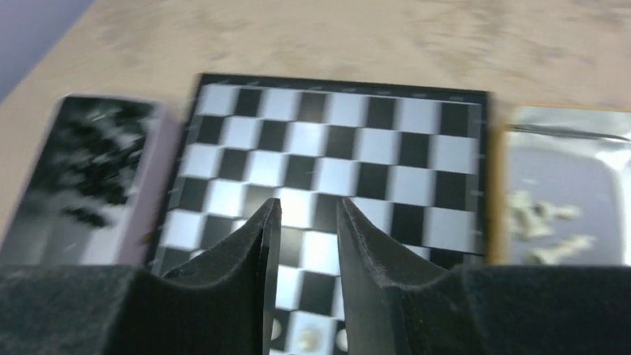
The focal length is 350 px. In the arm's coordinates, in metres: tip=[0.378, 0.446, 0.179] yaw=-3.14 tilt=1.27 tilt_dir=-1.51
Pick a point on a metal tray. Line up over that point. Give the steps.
Metal tray: at (574, 150)
Spot straight below the gripper: (343, 254)
Offset right in the image ≈ 0.196 m
Offset up in the image ≈ 0.079 m
Image right, in the arm's axes = (cos(yaw), sin(yaw)) = (cos(-3.14), sin(-3.14)) = (-1.000, -0.002)
Image up, in the arm's axes = (-sin(yaw), cos(yaw)) = (0.002, -1.000)
Move = offset right * image right + offset up * image up = 0.196 * (-1.000, -0.002) + 0.079 * (0.002, -1.000) = (-0.196, -0.079) m
Target = tip + move = (0.378, 0.446) + (-0.196, -0.079) = (0.182, 0.367) m
Distance to move = sqrt((-0.196)^2 + (-0.079)^2) = 0.211 m
Lined up already (within 0.02 m)? 0.211 >= 0.02, so no
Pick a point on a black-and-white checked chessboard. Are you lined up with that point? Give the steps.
Black-and-white checked chessboard: at (306, 142)
Spot straight below the gripper: (343, 254)
Offset right in the image ≈ -0.028 m
Offset up in the image ≈ 0.096 m
Image right, in the arm's axes = (cos(yaw), sin(yaw)) = (cos(-3.14), sin(-3.14)) = (-1.000, -0.002)
Image up, in the arm's axes = (-sin(yaw), cos(yaw)) = (0.002, -1.000)
Move = offset right * image right + offset up * image up = -0.028 * (-1.000, -0.002) + 0.096 * (0.002, -1.000) = (0.028, -0.096) m
Target = tip + move = (0.378, 0.446) + (0.028, -0.096) = (0.406, 0.350) m
Distance to move = sqrt(0.028^2 + (-0.096)^2) = 0.100 m
Lined up (within 0.02 m)? 0.100 >= 0.02, so no
